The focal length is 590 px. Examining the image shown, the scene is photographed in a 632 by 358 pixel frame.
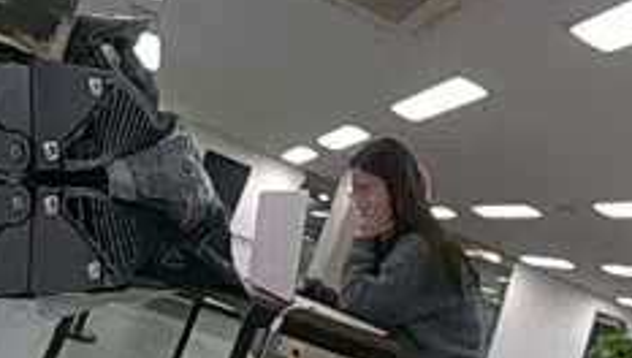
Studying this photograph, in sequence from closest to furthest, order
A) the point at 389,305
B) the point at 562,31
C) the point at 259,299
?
the point at 259,299, the point at 389,305, the point at 562,31

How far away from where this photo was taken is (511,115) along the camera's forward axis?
14.601 ft

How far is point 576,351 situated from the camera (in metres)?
7.176

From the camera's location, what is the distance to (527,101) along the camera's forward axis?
410.4cm

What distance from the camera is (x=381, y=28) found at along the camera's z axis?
3.840 meters

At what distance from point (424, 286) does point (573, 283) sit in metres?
6.766

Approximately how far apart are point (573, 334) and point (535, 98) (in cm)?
444.5

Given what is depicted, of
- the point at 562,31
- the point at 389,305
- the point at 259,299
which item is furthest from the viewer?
the point at 562,31

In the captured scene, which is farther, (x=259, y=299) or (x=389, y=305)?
(x=389, y=305)

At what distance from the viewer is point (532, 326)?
725.1cm

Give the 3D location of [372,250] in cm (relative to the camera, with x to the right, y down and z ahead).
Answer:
(16.1, 20.0, 163.7)

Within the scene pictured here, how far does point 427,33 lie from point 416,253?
2.543m

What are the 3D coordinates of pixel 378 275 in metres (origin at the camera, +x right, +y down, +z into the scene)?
(0.166, 0.253, 1.545)

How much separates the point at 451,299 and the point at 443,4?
2.253 metres

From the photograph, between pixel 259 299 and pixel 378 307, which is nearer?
pixel 259 299

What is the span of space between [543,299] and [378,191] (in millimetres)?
6561

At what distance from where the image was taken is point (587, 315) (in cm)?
731.8

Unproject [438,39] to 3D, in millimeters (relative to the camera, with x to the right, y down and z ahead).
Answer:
(789, -899, 3739)

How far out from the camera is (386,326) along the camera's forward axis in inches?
59.63

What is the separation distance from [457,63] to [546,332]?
4.658 meters

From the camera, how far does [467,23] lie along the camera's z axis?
3.405m

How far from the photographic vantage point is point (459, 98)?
433.6cm
